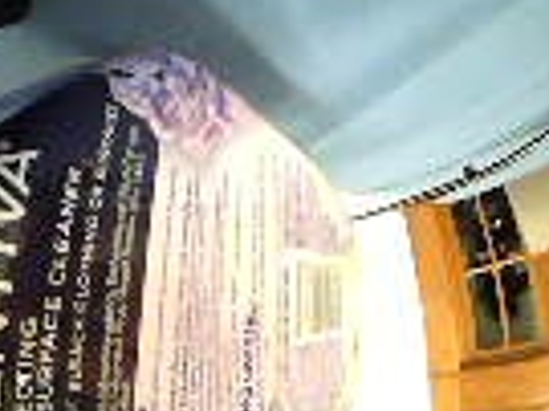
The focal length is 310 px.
Operator: Camera-wise, the surface at (498, 2) or the surface at (262, 91), which is closer?
Robot: The surface at (498, 2) is the nearer one.
Operator: farther from camera: the surface at (339, 2) or the surface at (351, 111)?
Robot: It's the surface at (351, 111).
